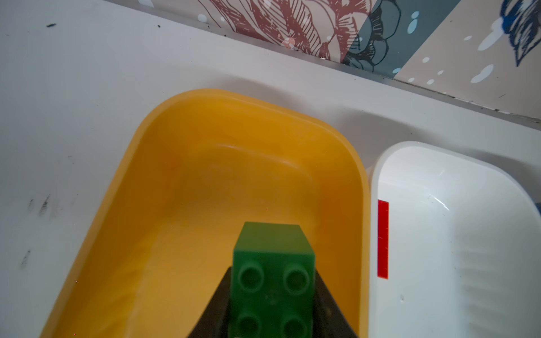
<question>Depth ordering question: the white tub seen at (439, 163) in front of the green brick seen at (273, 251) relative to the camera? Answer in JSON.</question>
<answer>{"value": false}</answer>
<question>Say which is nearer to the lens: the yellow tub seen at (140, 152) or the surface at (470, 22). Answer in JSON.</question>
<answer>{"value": "yellow tub seen at (140, 152)"}</answer>
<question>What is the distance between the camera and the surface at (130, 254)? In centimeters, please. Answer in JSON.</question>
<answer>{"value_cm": 13.3}</answer>
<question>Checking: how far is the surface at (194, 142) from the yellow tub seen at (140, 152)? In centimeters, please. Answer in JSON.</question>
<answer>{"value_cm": 5.9}</answer>
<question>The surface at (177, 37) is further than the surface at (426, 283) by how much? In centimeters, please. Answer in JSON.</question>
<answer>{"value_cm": 3.2}</answer>
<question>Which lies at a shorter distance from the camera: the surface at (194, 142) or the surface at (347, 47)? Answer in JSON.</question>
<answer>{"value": "surface at (194, 142)"}</answer>
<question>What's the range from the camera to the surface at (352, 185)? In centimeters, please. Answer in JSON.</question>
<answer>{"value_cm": 14.5}</answer>
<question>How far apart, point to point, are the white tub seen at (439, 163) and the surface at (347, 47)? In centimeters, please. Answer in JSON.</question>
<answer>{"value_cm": 18.7}</answer>
